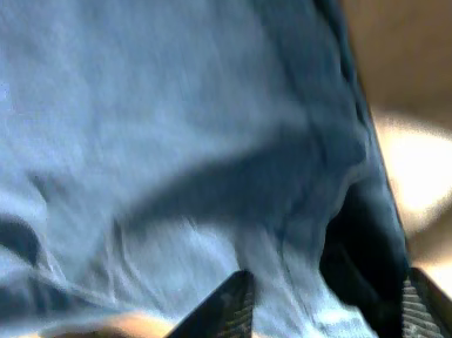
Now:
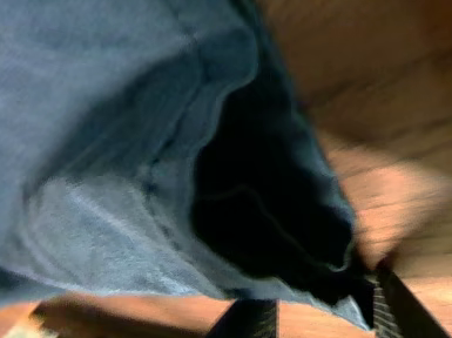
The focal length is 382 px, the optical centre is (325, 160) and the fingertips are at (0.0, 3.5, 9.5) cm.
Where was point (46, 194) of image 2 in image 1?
[153, 231]
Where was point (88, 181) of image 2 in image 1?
[208, 224]
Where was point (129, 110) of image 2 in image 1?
[241, 173]
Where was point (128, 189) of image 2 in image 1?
[260, 233]
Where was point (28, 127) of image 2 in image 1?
[138, 175]
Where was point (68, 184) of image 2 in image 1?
[185, 226]
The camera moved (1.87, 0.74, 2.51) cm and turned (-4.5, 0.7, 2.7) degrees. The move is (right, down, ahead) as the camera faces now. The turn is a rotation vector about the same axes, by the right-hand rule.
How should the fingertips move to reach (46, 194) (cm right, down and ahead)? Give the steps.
In image 1: (153, 231)
Lens distortion: small
Without the rotation = (153, 231) rotated by (4.5, -0.7, -2.7) degrees = (152, 209)
Shift in x = 152 - 46 = 106 px
Pixels from centre = 152 - 325 = -173 px
Depth = (focal length × move right - pixels from centre × move ahead) / shift = (382 × 1.87 - (-173) × 2.51) / 106 = (714.34 - (-434.23)) / 106 = 1148.57 / 106 = 10.8 cm
Right of the camera = (x - centre x) × depth / focal length = (46 - 325) × 10.8 / 382 = -7.9 cm
Down from the camera = (y - centre y) × depth / focal length = (194 - 160) × 10.8 / 382 = 1.0 cm
From the fingertips = (right, down, depth) - fingertips = (-7.9, 1.0, 10.8) - (0.0, 3.5, 9.5) = (-7.9, -2.5, 1.3) cm
Between the fingers? no
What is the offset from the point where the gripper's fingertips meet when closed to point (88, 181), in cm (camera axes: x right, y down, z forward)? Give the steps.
In image 1: (208, 224)
Lens distortion: small
Without the rotation = (208, 224) rotated by (4.5, -0.7, -2.7) degrees = (207, 199)
Shift in x = 207 - 88 = 119 px
Pixels from centre = 207 - 325 = -118 px
Depth = (focal length × move right - pixels from centre × move ahead) / shift = (382 × 1.87 - (-118) × 2.51) / 119 = (714.34 - (-296.18)) / 119 = 1010.52 / 119 = 8.5 cm
Right of the camera = (x - centre x) × depth / focal length = (88 - 325) × 8.5 / 382 = -5.3 cm
Down from the camera = (y - centre y) × depth / focal length = (181 - 160) × 8.5 / 382 = 0.5 cm
From the fingertips = (right, down, depth) - fingertips = (-5.3, 0.5, 8.5) - (0.0, 3.5, 9.5) = (-5.3, -3.0, -1.0) cm
Between the fingers? no
